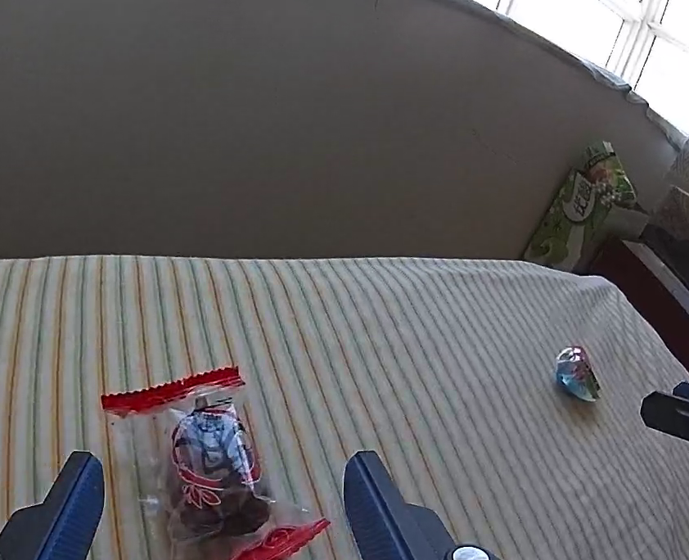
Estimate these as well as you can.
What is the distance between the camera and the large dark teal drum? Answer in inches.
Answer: Not in the image
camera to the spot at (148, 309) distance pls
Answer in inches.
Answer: 8.8
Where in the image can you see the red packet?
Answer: (213, 486)
